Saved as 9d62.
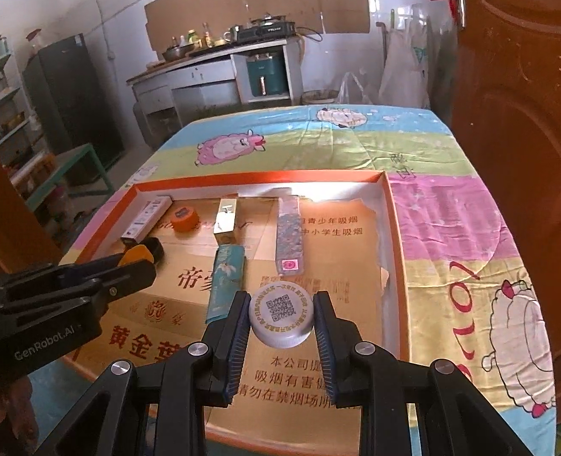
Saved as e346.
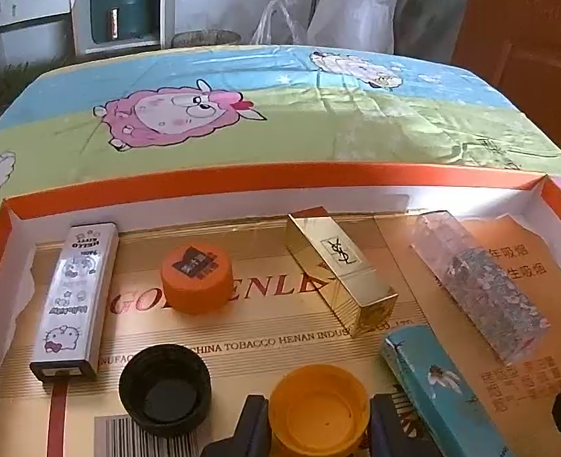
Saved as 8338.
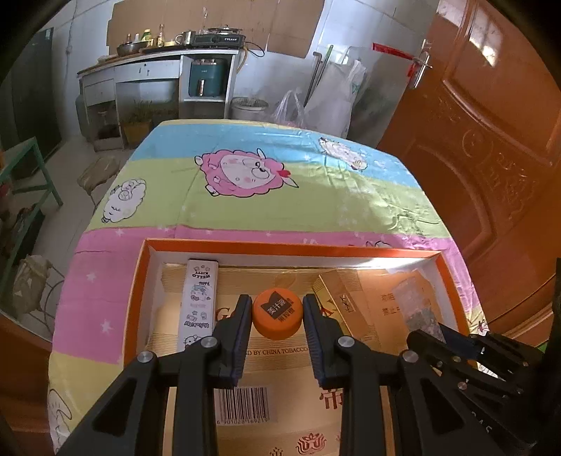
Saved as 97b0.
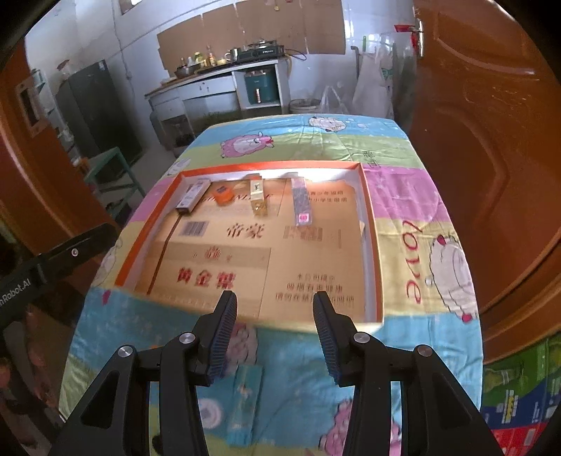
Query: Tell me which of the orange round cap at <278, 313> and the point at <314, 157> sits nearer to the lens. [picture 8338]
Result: the orange round cap at <278, 313>
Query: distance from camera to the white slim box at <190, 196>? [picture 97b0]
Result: about 31.7 cm
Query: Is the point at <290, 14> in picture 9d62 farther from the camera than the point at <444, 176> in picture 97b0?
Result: yes
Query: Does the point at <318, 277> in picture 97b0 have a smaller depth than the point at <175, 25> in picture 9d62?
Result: yes
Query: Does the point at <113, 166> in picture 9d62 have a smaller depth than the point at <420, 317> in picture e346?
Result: no
